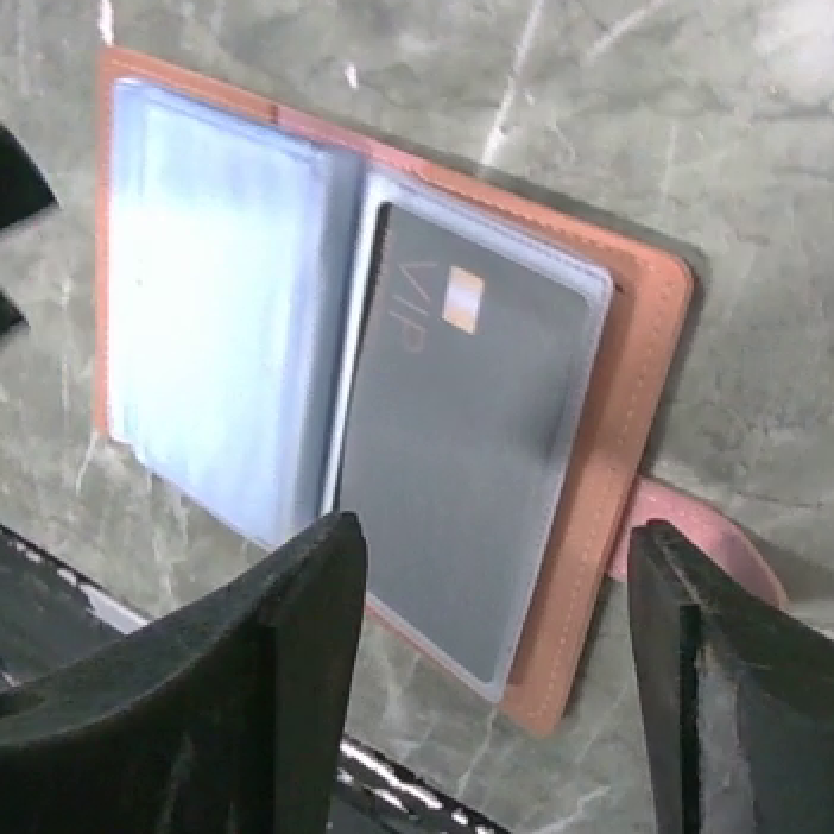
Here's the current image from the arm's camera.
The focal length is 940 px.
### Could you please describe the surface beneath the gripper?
It is a grey-green surface with pale, marble-like streaks.

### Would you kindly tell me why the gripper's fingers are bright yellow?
The gripper's fingers are actually black or very dark, not bright yellow.

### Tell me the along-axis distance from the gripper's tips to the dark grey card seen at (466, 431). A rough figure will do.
31 mm.

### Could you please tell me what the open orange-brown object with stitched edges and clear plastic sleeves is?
A card holder

